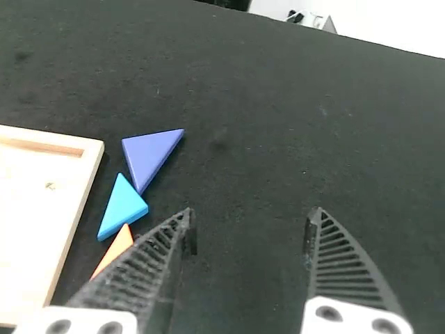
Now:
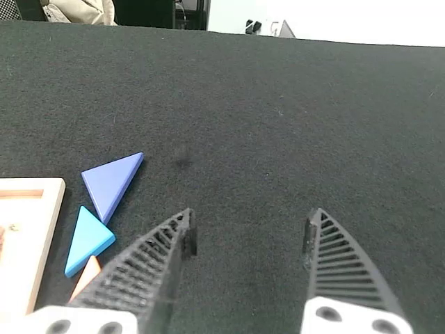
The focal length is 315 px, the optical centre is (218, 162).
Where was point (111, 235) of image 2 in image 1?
[145, 206]
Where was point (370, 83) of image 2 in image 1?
[420, 96]
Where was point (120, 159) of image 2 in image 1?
[160, 132]
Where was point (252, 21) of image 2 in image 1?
[294, 12]
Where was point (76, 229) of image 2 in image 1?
[111, 195]
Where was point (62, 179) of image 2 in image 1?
[102, 142]
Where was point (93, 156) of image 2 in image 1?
[134, 125]
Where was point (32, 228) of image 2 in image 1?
[69, 186]
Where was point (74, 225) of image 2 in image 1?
[110, 191]
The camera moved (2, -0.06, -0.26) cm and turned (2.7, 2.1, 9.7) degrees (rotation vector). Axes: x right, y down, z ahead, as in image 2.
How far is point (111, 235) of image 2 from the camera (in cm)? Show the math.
Match in image 1: (145, 206)
Lens distortion: small
Without the rotation = (145, 206) rotated by (-2.7, -2.1, -9.7) degrees = (142, 235)
Shift in x = 142 - 111 = 31 px
Pixels from centre = 142 - 218 = -76 px
Depth = (focal length * move right - pixels from centre * move ahead) / shift = (315 * 2 - (-76) * (-0.26)) / 31 = (630 - 19.76) / 31 = 610.24 / 31 = 19.7 cm
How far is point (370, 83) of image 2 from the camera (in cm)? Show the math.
Match in image 1: (420, 96)
Lens distortion: small
Without the rotation = (420, 96) rotated by (-2.7, -2.1, -9.7) degrees = (390, 82)
Shift in x = 390 - 370 = 20 px
Pixels from centre = 390 - 218 = 172 px
Depth = (focal length * move right - pixels from centre * move ahead) / shift = (315 * 2 - 172 * (-0.26)) / 20 = (630 - (-44.72)) / 20 = 674.72 / 20 = 33.7 cm
